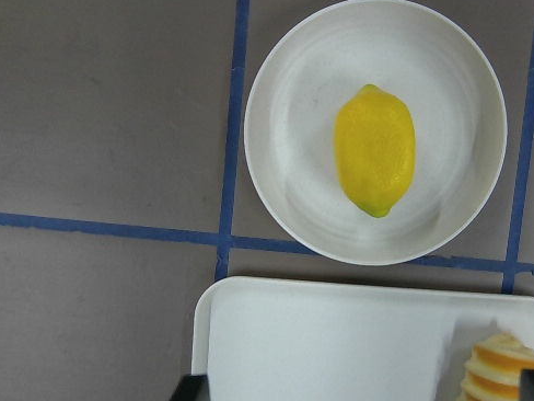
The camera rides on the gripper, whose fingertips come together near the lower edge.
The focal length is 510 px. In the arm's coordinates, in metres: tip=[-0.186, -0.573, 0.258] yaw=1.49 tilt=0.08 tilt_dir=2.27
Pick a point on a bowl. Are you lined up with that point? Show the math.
Bowl: pixel (395, 45)
Spot straight below the gripper: (324, 257)
Error right in the image ≈ 0.059 m
Error up in the image ≈ 0.161 m
Image right, in the arm's axes = (cos(yaw), sin(yaw)) = (cos(1.49), sin(1.49)) = (0.081, 0.997)
Image up, in the arm's axes = (-sin(yaw), cos(yaw)) = (-0.997, 0.081)
Move = error right × image right + error up × image up = 0.059 × (0.081, 0.997) + 0.161 × (-0.997, 0.081) = (-0.156, 0.072) m
Goal = tip + move = (-0.186, -0.573) + (-0.156, 0.072) = (-0.342, -0.501) m
Length of the move = √((-0.156)² + 0.072²) = 0.172 m
Lined up (within 0.02 m)? 0.172 ≥ 0.02, so no
